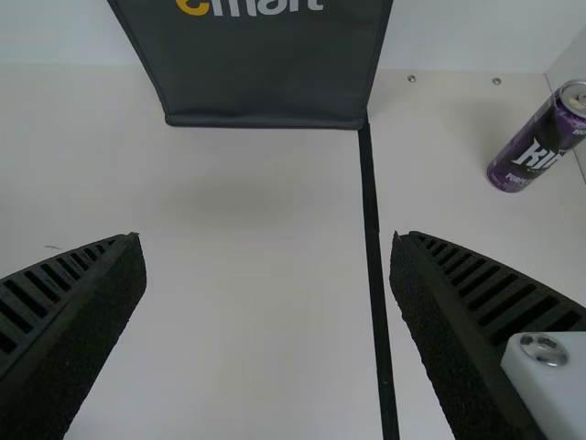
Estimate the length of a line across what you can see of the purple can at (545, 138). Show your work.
Real size ≈ 5.6 cm
Edge pixels: (528, 121), (562, 156)
Size in pixels = √((562 − 528)² + (156 − 121)²) = 49 px
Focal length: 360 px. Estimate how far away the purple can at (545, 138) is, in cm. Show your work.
Distance from the camera = focal length × real size ÷ size in pixels = 360 × 5.6 ÷ 49 = 41.1 cm
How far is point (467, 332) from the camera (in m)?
0.072
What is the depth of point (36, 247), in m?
0.453
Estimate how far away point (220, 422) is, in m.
0.376
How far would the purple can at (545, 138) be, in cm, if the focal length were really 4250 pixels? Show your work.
Distance from the camera = focal length × real size ÷ size in pixels = 4250 × 5.6 ÷ 49 = 485.7 cm
